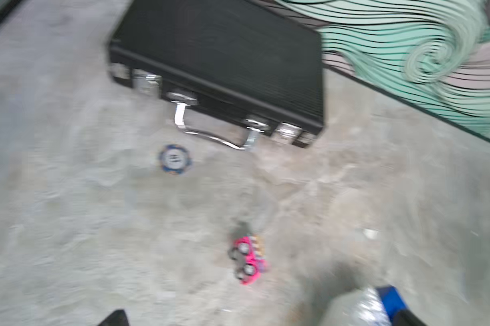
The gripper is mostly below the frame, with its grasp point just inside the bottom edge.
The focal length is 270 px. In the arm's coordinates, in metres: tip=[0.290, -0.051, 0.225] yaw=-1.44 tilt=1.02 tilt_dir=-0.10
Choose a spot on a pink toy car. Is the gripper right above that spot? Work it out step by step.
Pink toy car: at (245, 252)
Spot straight below the gripper: (184, 321)
Offset right in the picture ≈ 0.057 m
Offset up in the picture ≈ 0.064 m
Picture right, in the arm's axes = (cos(yaw), sin(yaw)) = (cos(-1.44), sin(-1.44)) = (0.130, -0.991)
Picture up, in the arm's axes = (-sin(yaw), cos(yaw)) = (0.991, 0.130)
Move = offset right × picture right + offset up × picture up = 0.057 × (0.130, -0.991) + 0.064 × (0.991, 0.130) = (0.071, -0.048) m
New position = tip + move = (0.290, -0.051) + (0.071, -0.048) = (0.361, -0.099) m
Length of the move = √(0.071² + (-0.048)²) = 0.086 m
Lined up (within 0.02 m)? 0.086 ≥ 0.02, so no
